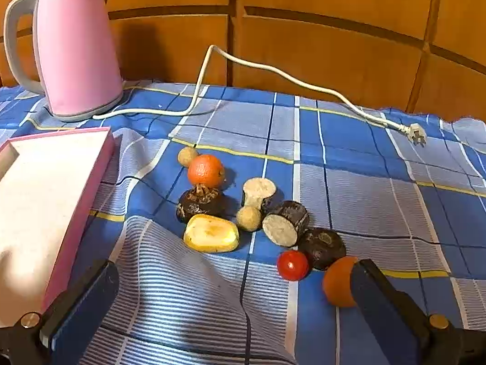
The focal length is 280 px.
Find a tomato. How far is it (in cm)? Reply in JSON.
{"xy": [291, 263], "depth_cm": 21.4}
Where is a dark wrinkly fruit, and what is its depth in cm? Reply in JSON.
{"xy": [200, 199], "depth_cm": 25.5}
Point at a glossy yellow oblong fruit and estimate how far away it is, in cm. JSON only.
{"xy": [207, 234], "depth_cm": 22.8}
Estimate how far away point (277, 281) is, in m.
0.221
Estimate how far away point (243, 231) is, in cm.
26.3
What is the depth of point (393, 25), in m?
0.409
